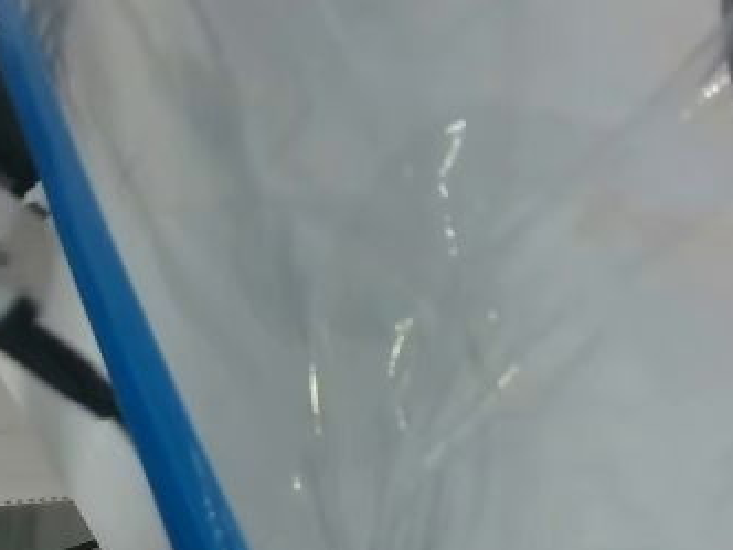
Question: Is distance camera to point (x=389, y=206) smaller than 30 cm?
Answer: No.

Question: For this image, determine the depth of point (x=661, y=305).
Answer: 29.9 cm.

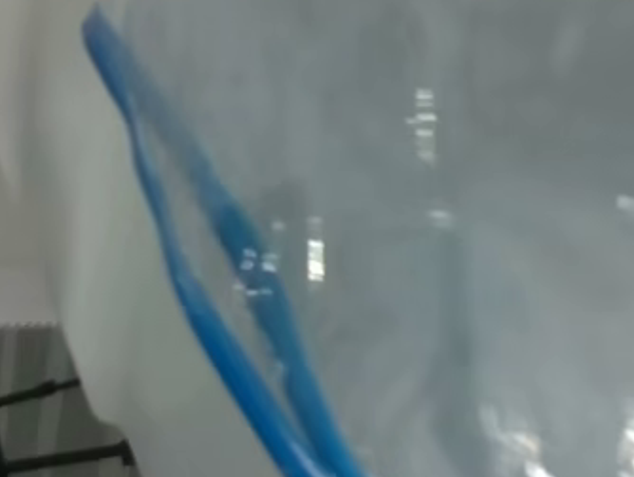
Question: Is distance camera to point (x=390, y=16) smaller than 60 cm?
Answer: Yes.

Question: For this image, determine the depth of point (x=545, y=40).
Answer: 23.5 cm.

